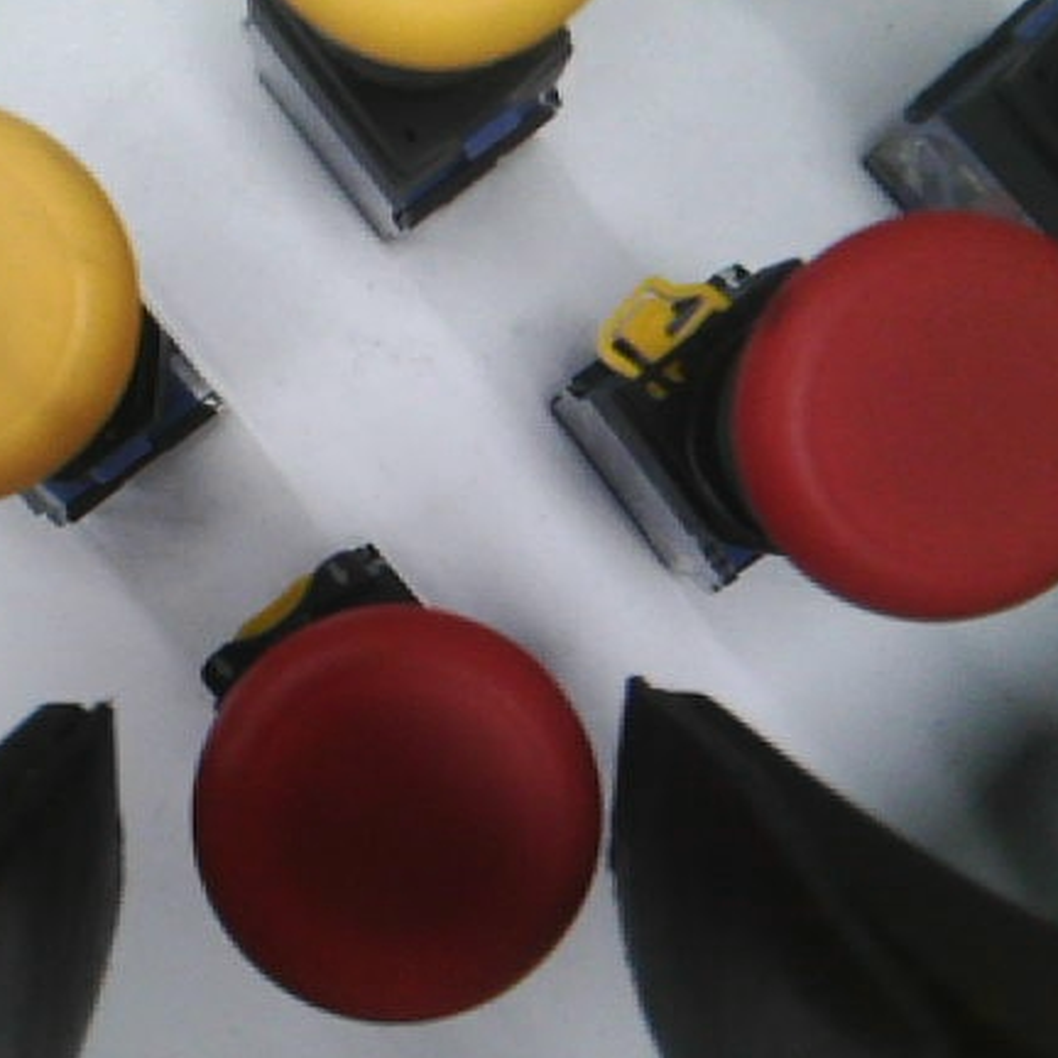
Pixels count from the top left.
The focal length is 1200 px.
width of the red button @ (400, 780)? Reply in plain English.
Close to 0.038 meters.
